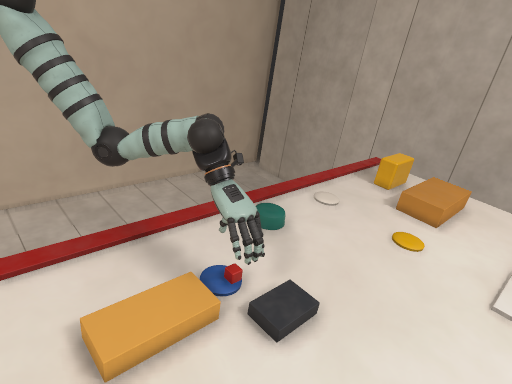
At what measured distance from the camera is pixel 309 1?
9.064 feet

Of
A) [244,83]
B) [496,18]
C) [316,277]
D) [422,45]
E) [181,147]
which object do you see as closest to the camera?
[181,147]

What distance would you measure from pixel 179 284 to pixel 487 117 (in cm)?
217.5

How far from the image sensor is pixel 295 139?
3176 millimetres

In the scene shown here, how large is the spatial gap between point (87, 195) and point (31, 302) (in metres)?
2.122

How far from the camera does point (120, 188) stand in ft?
9.028

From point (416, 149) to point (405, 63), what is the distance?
0.608m

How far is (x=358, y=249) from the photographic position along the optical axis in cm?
99.2

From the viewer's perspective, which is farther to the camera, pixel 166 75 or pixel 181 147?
pixel 166 75

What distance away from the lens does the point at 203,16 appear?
2642 millimetres

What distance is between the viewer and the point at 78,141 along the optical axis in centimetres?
239.3

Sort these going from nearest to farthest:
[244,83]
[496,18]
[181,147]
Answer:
[181,147] → [496,18] → [244,83]

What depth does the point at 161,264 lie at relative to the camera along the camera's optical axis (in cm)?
80.5

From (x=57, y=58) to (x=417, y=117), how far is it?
7.421 ft

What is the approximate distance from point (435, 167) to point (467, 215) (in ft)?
3.553

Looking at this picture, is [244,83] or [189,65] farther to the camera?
[244,83]

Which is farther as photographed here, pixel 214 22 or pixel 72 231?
pixel 214 22

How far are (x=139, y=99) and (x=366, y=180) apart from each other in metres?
1.887

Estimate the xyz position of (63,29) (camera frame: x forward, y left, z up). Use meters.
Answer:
(2.057, 1.203, 1.016)

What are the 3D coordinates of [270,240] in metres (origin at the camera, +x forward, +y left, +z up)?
(0.967, -0.043, -0.143)

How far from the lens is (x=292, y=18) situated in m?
2.921

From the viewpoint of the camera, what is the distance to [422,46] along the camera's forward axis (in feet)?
7.250

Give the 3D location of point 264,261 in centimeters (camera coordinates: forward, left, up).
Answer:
(87.5, -2.3, -18.5)
